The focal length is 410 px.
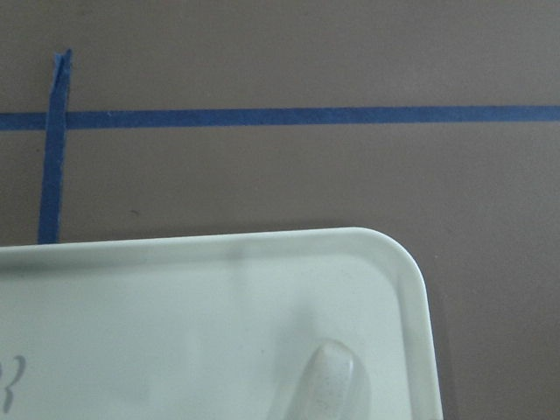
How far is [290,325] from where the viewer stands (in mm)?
196

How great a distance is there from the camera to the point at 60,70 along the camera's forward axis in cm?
21.6

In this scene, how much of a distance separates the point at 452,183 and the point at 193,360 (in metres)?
0.161

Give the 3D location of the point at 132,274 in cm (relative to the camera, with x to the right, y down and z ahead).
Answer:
(-7.1, 3.0, 19.5)

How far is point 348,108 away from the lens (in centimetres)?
22.5

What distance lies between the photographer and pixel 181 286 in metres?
0.196

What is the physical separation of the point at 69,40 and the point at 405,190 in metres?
0.199

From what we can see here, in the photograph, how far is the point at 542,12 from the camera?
0.251m

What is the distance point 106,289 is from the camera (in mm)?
192

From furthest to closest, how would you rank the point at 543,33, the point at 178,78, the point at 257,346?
the point at 543,33
the point at 178,78
the point at 257,346

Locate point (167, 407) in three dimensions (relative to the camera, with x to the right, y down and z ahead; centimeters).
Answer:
(-5.1, 8.8, 18.4)

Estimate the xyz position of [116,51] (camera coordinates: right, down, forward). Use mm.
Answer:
(-89, -88, 221)

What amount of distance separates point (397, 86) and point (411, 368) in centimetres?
15.1

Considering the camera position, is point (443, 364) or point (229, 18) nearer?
point (443, 364)

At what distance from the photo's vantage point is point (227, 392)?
0.615 ft

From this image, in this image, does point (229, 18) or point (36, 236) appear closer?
point (36, 236)

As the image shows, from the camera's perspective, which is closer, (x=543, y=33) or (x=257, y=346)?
(x=257, y=346)

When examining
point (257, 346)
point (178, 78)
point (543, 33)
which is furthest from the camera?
point (543, 33)

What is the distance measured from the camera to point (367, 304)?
0.202 m

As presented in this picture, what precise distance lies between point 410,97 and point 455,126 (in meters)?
0.030

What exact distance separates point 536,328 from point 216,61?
0.722 ft

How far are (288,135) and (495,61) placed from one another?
13.3cm

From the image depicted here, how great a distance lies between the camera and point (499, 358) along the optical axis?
0.203 metres
